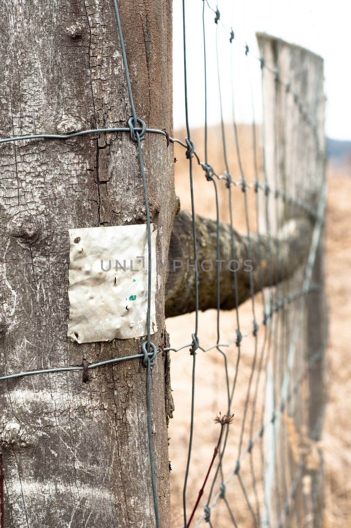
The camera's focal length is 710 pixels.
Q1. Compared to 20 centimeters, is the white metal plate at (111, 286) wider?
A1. no

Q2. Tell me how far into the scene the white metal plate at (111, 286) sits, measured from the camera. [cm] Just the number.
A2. 54.7

